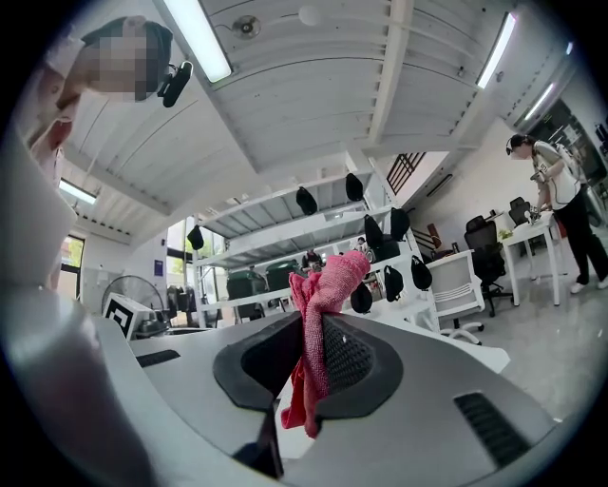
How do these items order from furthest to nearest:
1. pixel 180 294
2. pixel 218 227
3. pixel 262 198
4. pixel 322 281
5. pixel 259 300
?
pixel 180 294 → pixel 218 227 → pixel 262 198 → pixel 259 300 → pixel 322 281

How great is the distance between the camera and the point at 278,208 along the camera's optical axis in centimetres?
148.3

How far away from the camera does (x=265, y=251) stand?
56.87 inches

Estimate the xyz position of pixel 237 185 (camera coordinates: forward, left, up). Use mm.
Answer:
(1972, 1125, 879)

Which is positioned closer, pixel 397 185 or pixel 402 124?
pixel 402 124

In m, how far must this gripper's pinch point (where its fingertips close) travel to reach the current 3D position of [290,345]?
0.028

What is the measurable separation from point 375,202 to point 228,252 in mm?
1588

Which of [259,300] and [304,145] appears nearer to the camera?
[259,300]

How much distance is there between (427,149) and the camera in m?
1.916

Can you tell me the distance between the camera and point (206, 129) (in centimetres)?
118.6

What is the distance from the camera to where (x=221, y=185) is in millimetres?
1978

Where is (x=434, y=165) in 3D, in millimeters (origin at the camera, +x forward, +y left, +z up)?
(2575, -2972, 1871)

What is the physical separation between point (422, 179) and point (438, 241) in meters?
1.767

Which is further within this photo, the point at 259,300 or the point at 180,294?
the point at 180,294

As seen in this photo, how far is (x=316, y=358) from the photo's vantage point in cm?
8.8

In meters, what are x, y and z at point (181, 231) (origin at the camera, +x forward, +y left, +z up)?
(3.892, 4.396, 0.400)

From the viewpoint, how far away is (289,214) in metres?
1.651

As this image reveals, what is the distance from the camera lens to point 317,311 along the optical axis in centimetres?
10.0

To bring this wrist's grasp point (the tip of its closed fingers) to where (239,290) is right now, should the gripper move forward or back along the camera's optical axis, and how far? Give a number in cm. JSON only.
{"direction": "forward", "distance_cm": 104.3}

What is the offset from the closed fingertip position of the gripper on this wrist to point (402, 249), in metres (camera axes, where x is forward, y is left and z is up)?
(1.103, -0.853, -0.005)

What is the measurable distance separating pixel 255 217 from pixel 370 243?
1216 mm

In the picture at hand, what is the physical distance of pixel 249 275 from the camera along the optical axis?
1197 millimetres

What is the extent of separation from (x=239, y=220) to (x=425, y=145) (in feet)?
10.757

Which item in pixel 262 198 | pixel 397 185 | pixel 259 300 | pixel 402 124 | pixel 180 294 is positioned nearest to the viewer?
pixel 259 300

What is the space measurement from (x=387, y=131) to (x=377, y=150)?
399 millimetres

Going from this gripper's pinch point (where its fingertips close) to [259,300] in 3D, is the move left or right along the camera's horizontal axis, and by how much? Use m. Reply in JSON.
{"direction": "left", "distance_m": 0.392}

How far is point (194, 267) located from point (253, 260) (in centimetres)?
63.8
